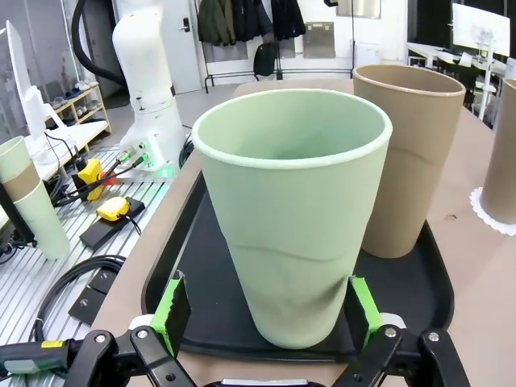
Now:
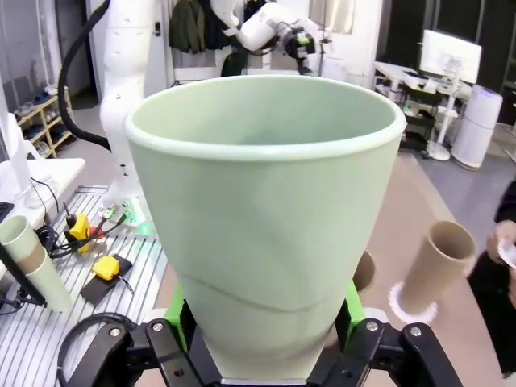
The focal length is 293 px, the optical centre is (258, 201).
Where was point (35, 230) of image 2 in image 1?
[44, 181]
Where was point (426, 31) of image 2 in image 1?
[454, 5]
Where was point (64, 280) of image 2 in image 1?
[67, 229]
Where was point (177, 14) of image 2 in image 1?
[204, 8]
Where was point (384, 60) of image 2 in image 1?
[415, 41]
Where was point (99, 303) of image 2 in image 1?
[101, 247]
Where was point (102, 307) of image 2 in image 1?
[103, 250]
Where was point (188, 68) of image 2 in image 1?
[220, 62]
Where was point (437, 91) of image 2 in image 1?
[472, 65]
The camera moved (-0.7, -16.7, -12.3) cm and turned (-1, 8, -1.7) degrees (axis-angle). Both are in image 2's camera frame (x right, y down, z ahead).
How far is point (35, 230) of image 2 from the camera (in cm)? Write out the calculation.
In image 1: (44, 181)
Lens distortion: too large to triangulate
Estimated depth ≈ 68.7 cm
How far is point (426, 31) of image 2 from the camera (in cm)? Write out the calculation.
In image 1: (454, 5)
Lens distortion: too large to triangulate
Estimated depth ≈ 207.9 cm
